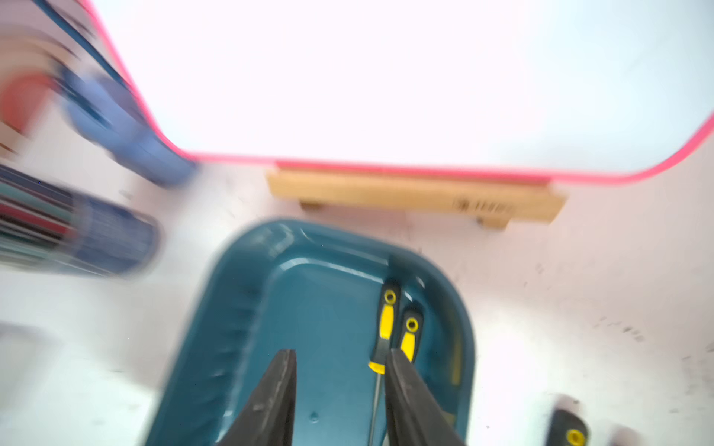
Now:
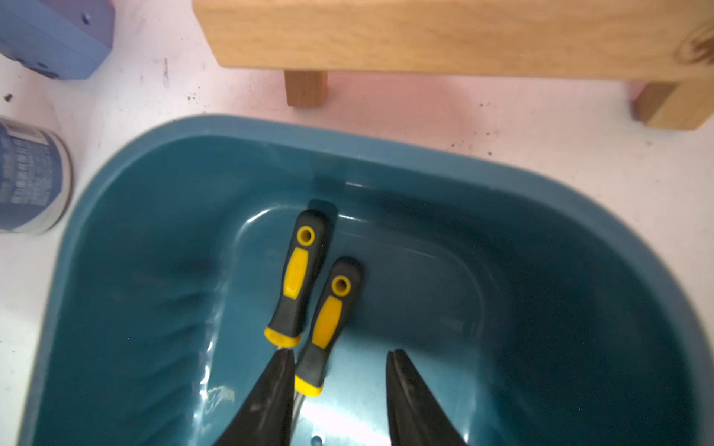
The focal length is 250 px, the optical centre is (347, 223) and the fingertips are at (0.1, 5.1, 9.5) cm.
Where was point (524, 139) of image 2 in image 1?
[426, 230]
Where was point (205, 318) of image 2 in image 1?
[248, 327]
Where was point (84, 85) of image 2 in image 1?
[175, 189]
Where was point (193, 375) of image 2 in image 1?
[236, 364]
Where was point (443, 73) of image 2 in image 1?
[373, 206]
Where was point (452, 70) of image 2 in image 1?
[376, 205]
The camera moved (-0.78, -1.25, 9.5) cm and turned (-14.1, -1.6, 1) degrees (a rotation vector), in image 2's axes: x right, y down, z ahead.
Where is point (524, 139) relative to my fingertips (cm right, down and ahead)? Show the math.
Same point in image 1: (426, 230)
Lens distortion: small
Without the rotation = (426, 230) rotated by (14.1, 1.6, -1) degrees = (435, 166)
Parallax in x = 435 - 524 = -89 px
Pixels from centre = 435 - 347 = 88 px
Depth = (focal length * move right - pixels from centre * move ahead) / parallax = (250 * (-0.78) - 88 * 9.5) / (-89) = (-195 - 836) / (-89) = -1031 / (-89) = 11.6 cm
Right of the camera: about 8.3 cm
Down from the camera: about -3.6 cm
From the fingertips = (right, down, depth) - fingertips = (8.3, -3.6, 11.6) - (0.1, 5.1, 9.5) = (8.2, -8.7, 2.1) cm
Between the fingers? no
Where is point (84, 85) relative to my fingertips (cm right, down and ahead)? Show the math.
Same point in image 1: (175, 189)
Lens distortion: small
Without the rotation = (175, 189) rotated by (14.1, 1.6, -1) degrees = (173, 127)
Parallax in x = 173 - 84 = 89 px
Pixels from centre = 173 - 347 = -174 px
Depth = (focal length * move right - pixels from centre * move ahead) / parallax = (250 * (-0.78) - (-174) * 9.5) / 89 = (-195 - (-1653)) / 89 = 1458 / 89 = 16.4 cm
Right of the camera: about -17.3 cm
Down from the camera: about -8.4 cm
From the fingertips = (right, down, depth) - fingertips = (-17.3, -8.4, 16.4) - (0.1, 5.1, 9.5) = (-17.4, -13.5, 6.9) cm
Between the fingers? no
